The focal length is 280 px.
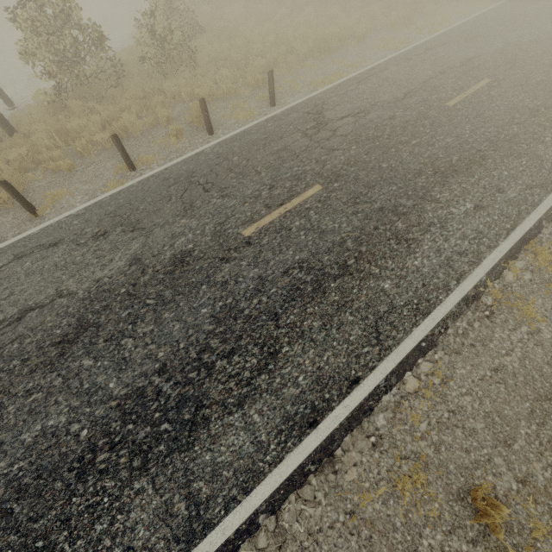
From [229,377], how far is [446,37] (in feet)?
49.3

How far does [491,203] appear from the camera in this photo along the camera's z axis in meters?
5.92

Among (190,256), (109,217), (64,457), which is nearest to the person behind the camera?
(64,457)

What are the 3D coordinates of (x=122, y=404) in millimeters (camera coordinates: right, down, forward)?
(-2292, 1920, 4109)

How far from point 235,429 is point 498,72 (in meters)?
12.7

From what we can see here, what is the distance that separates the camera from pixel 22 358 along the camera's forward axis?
4602 mm

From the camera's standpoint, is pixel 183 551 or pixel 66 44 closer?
pixel 183 551

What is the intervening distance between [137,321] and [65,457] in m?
2.05

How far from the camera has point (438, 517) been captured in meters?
3.40

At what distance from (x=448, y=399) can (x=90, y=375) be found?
5498 mm

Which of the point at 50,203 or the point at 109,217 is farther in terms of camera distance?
the point at 50,203

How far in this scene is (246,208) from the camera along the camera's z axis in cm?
625

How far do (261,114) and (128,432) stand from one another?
9219mm

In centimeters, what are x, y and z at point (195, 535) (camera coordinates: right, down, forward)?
(-97, 313, 333)

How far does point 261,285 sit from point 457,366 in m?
3.44

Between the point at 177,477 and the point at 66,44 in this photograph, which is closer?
the point at 177,477

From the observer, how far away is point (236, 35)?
41.2 ft

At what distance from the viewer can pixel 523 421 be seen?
389cm

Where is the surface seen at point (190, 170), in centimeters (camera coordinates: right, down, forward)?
(-227, -279, 730)

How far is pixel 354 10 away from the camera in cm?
1356

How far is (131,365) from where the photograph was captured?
4426 mm

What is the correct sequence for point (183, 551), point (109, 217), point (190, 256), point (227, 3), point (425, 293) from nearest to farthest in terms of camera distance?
point (183, 551)
point (425, 293)
point (190, 256)
point (109, 217)
point (227, 3)

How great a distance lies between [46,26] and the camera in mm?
8961
